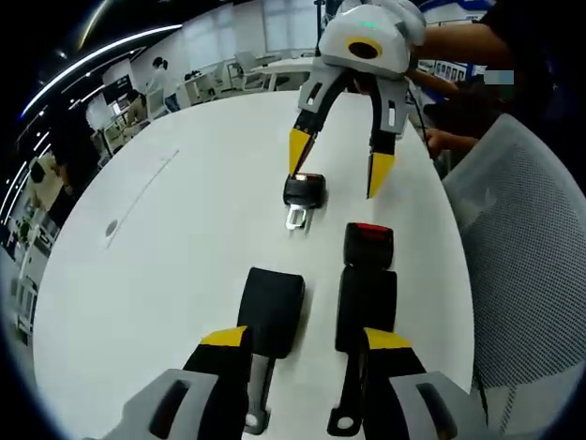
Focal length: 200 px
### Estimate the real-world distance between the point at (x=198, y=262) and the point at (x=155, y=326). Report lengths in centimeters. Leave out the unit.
10.1

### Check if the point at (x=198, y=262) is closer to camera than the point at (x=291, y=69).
yes

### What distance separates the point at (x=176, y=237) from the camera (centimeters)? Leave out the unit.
24.3

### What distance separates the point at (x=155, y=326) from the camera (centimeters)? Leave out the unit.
16.7

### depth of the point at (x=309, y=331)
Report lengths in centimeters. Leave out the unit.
16.4

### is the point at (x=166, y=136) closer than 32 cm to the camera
no

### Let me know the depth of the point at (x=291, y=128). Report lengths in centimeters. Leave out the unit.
40.2

